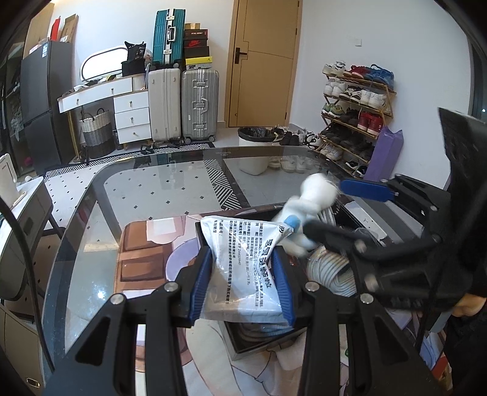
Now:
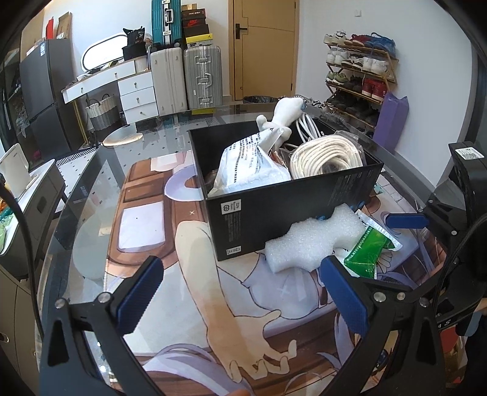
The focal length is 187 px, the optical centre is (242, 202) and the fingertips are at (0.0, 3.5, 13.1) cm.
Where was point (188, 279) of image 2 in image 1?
[205, 378]
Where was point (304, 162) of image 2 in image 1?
[321, 269]
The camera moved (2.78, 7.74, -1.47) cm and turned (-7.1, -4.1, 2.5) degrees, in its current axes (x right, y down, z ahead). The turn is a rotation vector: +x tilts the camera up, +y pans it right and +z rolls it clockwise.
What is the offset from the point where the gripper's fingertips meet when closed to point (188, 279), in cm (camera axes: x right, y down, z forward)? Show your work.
Match in image 1: (205, 378)
Lens distortion: too large to triangulate
Depth by eye ≈ 14.5 cm
Right of the camera ≈ -4.6 cm
Down from the camera ≈ 6.6 cm
Offset = (right, down, depth) - fingertips = (-4.6, 6.6, 14.5) - (0.0, 3.5, 13.1) = (-4.6, 3.1, 1.4) cm
Between the fingers? no
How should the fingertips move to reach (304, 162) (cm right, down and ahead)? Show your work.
Match in image 1: (321, 269)
Lens distortion: too large to triangulate
Depth by eye ≈ 16.9 cm
Right of the camera ≈ 5.9 cm
Down from the camera ≈ -3.8 cm
Offset = (right, down, depth) - fingertips = (5.9, -3.8, 16.9) - (0.0, 3.5, 13.1) = (5.9, -7.3, 3.8) cm
Between the fingers? no
